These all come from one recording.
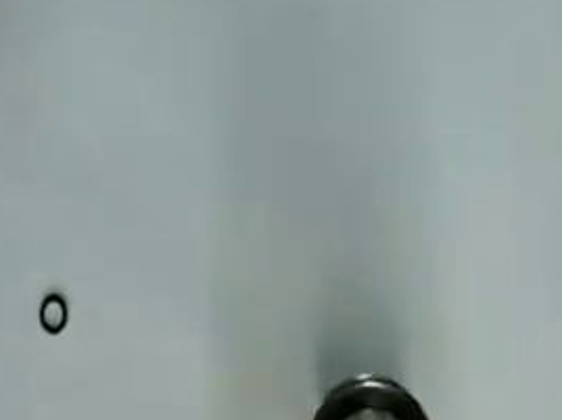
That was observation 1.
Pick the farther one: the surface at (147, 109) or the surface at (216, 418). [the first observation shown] the surface at (147, 109)
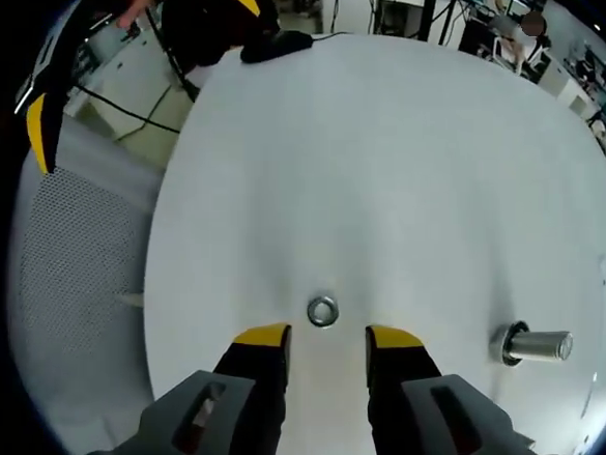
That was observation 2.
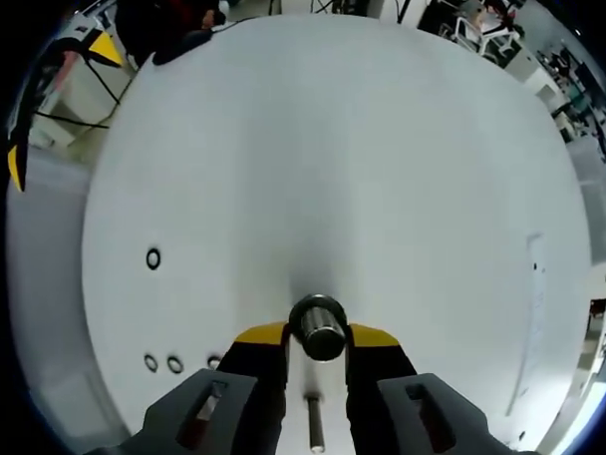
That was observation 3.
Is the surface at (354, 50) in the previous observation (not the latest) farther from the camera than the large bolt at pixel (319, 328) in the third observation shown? yes
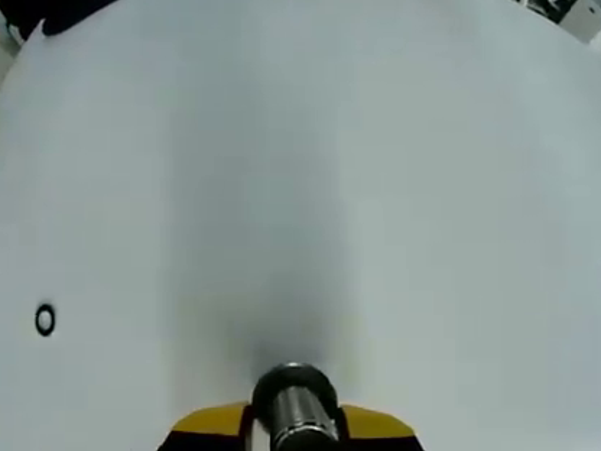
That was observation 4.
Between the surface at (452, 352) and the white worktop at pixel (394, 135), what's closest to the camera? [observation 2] the surface at (452, 352)
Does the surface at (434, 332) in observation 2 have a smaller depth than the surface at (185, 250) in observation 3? yes
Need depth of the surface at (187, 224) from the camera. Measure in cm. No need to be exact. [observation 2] about 16 cm
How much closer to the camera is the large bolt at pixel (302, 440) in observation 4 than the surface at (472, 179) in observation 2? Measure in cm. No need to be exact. 8 cm
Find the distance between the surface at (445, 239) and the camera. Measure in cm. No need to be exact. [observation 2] about 13 cm
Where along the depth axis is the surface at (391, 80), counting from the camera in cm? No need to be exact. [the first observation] about 19 cm
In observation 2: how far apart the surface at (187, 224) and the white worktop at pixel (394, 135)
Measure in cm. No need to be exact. about 19 cm
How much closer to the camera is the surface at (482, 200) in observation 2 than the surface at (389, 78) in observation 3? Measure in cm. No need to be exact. 6 cm
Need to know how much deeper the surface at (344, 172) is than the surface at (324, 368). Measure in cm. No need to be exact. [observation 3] about 3 cm
